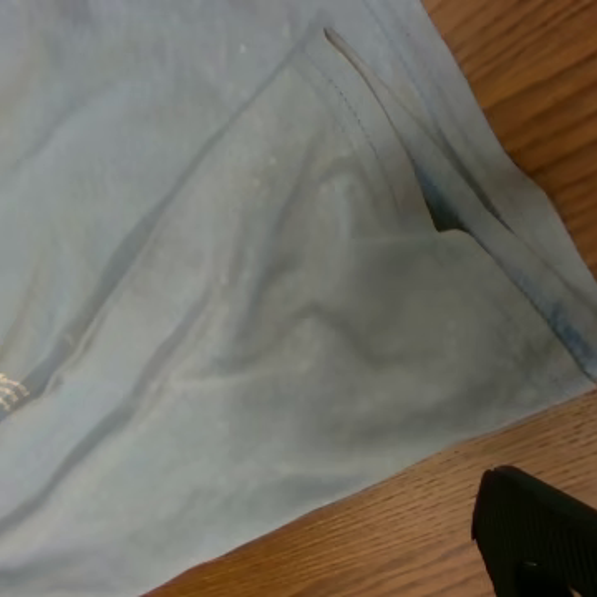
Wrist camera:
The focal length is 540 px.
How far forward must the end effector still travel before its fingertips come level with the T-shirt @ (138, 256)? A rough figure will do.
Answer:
Approx. 6 inches.
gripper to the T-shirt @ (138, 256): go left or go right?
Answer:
Easy: left.
